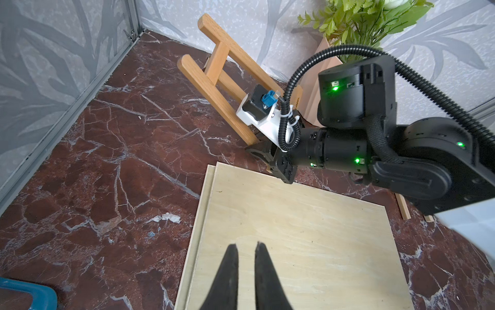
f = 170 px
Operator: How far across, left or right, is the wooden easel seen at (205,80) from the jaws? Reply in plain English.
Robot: Laterally, the wooden easel seen at (205,80) lies away from the gripper tips by 5.9 cm to the left.
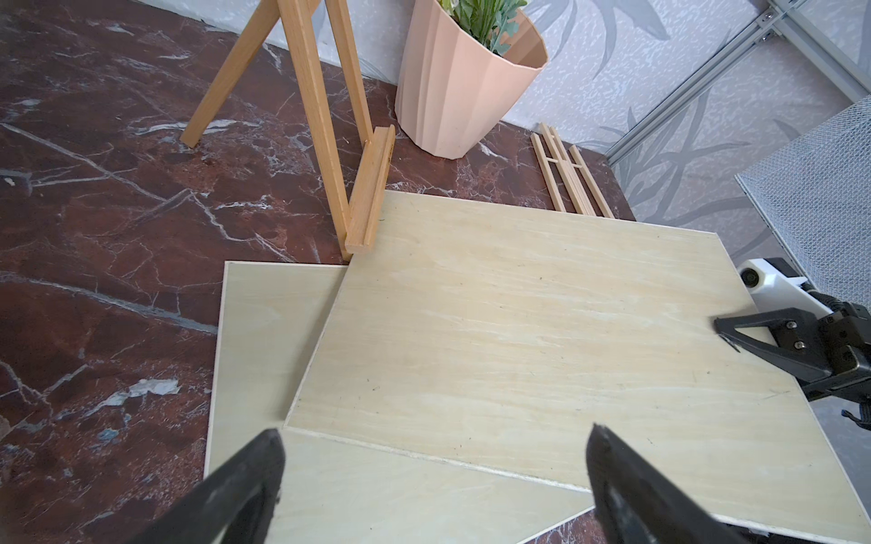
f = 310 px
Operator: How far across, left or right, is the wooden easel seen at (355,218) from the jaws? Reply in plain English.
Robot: Laterally, the wooden easel seen at (355,218) lies away from the gripper tips by 8.8 cm to the left.
